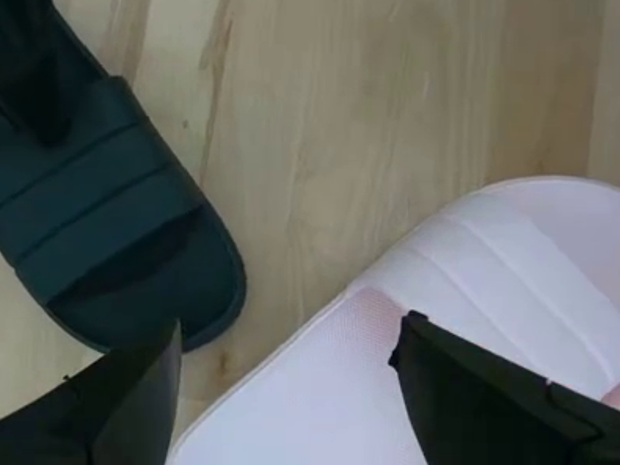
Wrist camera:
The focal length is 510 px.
Where along the depth axis is the spot at pixel <603, 358>, counting from the camera in cm? Just the number. 20.2
Which one's nearer, the spot at pixel <350, 409> or the spot at pixel <592, 44>? spot at pixel <350, 409>
i need the depth for the spot at pixel <506, 420>
[cm] Just the number. 7.2
Is the spot at pixel <0, 186> more remote from the camera than the spot at pixel <193, 380>? (yes/no) no
Let me check the distance from the spot at pixel <592, 44> to the spot at pixel <520, 259>. [cm] Just the number. 13.9
Let me check the distance from the spot at pixel <506, 420> to the spot at pixel <193, 380>. [cm] Just the number. 20.2
I want to know how far the spot at pixel <0, 186> is from the spot at pixel <350, 409>. [cm] Just the number. 18.0
